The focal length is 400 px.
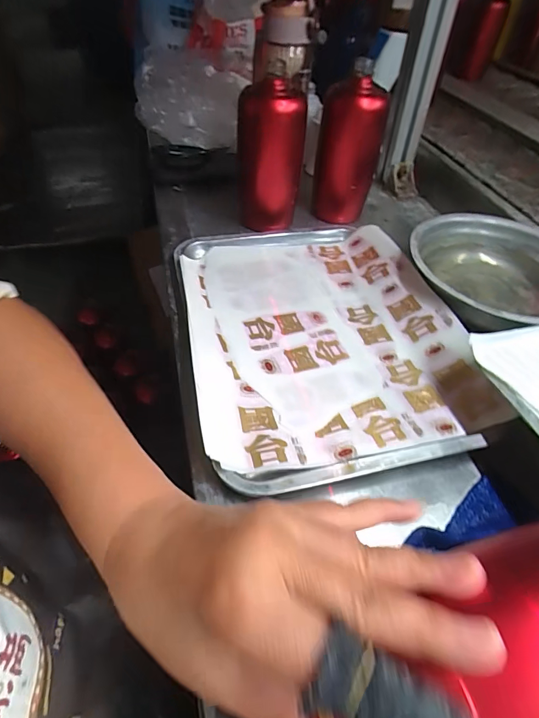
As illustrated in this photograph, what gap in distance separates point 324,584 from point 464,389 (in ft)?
0.890

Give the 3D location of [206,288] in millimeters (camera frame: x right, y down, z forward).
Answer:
(-73, -81, 464)

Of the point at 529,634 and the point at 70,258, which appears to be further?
the point at 70,258

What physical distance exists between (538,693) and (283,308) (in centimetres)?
36.2

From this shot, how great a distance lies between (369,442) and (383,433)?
0.017 metres

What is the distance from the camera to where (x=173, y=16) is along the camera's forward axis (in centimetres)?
103.5

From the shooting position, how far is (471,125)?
32.07 inches

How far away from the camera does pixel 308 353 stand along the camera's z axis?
0.408m

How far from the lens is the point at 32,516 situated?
11.31 inches

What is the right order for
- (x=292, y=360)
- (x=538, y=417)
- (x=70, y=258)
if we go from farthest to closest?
(x=70, y=258), (x=292, y=360), (x=538, y=417)

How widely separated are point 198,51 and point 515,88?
792mm

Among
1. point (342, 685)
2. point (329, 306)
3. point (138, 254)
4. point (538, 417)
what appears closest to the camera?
point (342, 685)

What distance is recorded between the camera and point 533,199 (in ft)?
2.072

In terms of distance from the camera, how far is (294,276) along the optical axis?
0.496m

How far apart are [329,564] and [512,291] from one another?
46.2cm

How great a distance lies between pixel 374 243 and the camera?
1.718ft

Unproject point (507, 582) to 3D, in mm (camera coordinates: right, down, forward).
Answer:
(104, 97, 175)

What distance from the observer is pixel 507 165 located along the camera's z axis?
2.564 feet

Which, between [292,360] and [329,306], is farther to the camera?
[329,306]

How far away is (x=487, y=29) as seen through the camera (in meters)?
1.049

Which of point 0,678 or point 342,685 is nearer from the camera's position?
point 342,685

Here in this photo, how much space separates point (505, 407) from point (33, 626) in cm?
36.2

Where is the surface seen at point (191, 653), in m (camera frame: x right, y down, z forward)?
(-0.031, 0.115, 0.157)
